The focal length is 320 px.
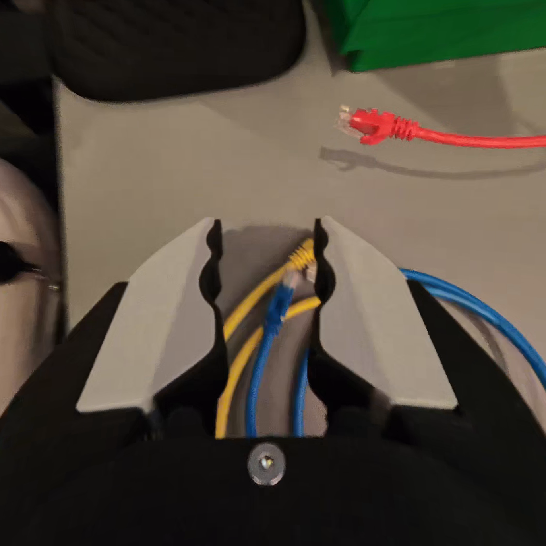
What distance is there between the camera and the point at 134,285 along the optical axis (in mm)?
93

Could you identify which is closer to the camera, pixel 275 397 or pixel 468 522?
pixel 468 522

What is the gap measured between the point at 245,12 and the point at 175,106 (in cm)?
8.2

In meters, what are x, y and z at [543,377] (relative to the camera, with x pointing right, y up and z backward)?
(0.147, -0.056, -0.182)

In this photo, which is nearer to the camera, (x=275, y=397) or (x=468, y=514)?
(x=468, y=514)

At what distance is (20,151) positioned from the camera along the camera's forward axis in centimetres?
34.9

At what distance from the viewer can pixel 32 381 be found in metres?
0.07

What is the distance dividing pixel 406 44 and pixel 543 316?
7.98 inches

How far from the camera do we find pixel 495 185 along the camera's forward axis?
0.22 meters

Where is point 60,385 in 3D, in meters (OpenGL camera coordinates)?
(-0.044, -0.023, -0.068)

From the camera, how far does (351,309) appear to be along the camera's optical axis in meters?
0.09

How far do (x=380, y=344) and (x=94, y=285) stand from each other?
7.17 inches

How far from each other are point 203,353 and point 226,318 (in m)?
0.13

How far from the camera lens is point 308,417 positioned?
19.7 centimetres

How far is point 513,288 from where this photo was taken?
21.5 centimetres

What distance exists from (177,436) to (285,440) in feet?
0.06

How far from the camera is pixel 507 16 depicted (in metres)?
0.19

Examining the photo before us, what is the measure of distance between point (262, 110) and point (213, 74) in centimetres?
4.1

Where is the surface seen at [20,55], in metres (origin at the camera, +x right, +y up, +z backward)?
(-0.272, 0.234, -0.319)

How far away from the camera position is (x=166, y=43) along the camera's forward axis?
20.1 centimetres
